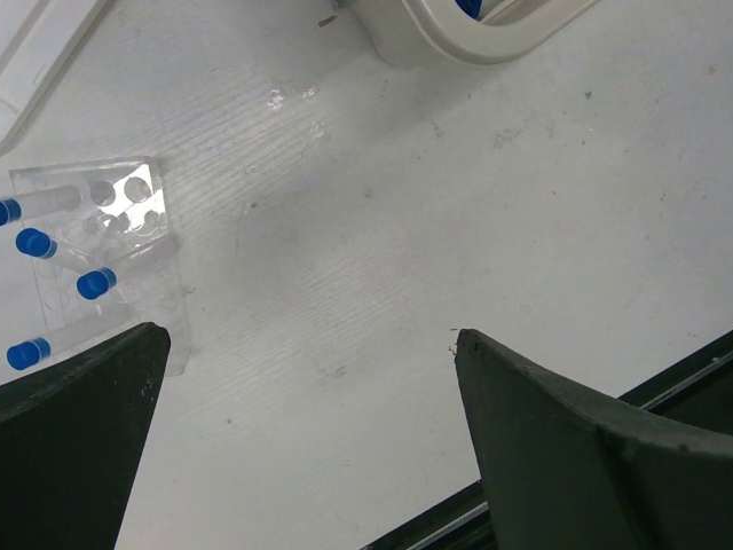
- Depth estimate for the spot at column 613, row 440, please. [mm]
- 71 millimetres
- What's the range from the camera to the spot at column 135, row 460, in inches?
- 4.9 inches
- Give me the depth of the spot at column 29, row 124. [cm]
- 28.3 centimetres
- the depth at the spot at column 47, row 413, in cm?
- 8.3 centimetres
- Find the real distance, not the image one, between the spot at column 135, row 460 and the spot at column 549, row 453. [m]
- 0.100 metres
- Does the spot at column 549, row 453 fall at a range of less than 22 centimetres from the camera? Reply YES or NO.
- YES
